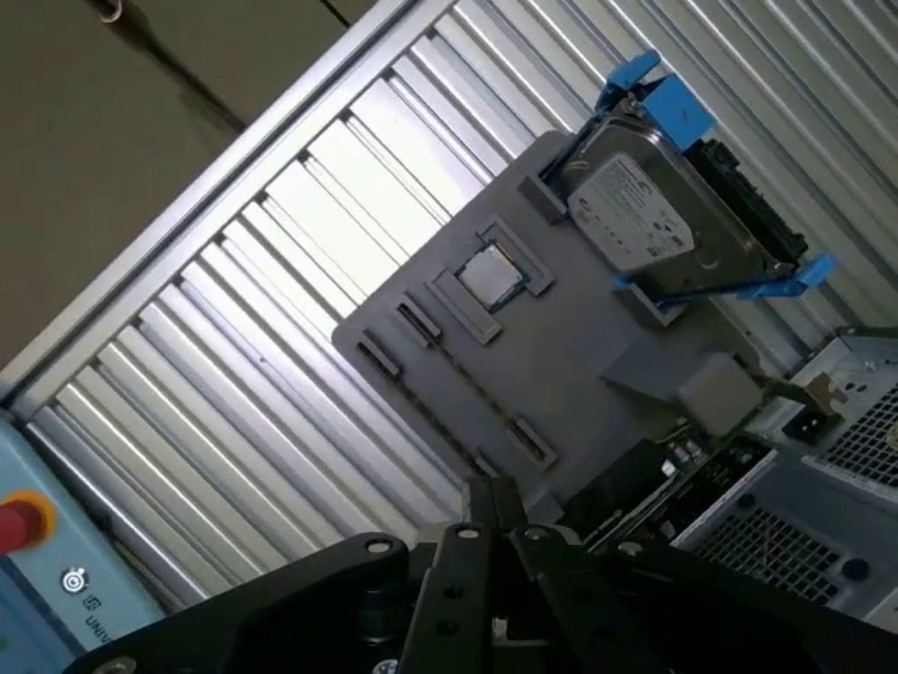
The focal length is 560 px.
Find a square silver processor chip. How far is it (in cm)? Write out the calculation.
Location: (491, 274)
Opposite edges: (473, 258), (511, 296)
Size in the image = √((511 − 473)² + (296 − 258)²) = 54 px
Real size ≈ 3.5 cm
Depth = focal length × real size ÷ size in the image = 560 × 3.5 ÷ 54 = 36.3 cm
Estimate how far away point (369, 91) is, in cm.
36.6
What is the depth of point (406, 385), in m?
0.37
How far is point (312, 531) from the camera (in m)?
0.38
